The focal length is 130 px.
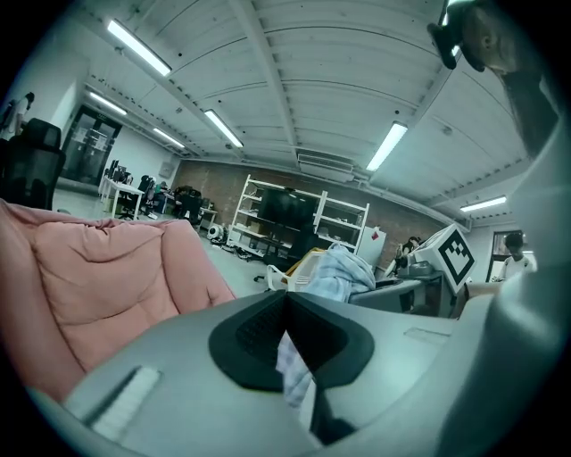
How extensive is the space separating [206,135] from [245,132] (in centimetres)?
150.0

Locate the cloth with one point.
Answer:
(292, 370)

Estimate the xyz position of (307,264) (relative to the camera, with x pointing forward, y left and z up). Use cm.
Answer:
(121.2, -20.8, -34.2)

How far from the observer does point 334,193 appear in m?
3.714

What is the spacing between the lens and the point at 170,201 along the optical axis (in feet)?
14.311

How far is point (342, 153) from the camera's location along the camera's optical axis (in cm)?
279.6

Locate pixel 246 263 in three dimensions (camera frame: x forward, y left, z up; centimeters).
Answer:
(284.4, 83.6, -79.2)

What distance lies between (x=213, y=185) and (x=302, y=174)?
324.7 centimetres

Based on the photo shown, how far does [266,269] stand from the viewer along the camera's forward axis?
2.854 meters

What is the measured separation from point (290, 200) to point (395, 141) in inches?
91.71

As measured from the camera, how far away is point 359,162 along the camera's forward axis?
2749mm

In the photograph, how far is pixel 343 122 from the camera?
1914mm

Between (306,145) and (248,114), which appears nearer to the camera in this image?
(248,114)

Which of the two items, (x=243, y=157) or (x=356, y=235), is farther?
(x=243, y=157)

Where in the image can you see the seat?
(88, 276)

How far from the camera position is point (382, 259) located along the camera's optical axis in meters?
3.272

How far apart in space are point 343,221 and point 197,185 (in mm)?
5381

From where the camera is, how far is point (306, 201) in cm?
306.4

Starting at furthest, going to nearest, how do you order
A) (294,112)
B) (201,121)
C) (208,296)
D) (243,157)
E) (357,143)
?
(243,157)
(201,121)
(357,143)
(294,112)
(208,296)
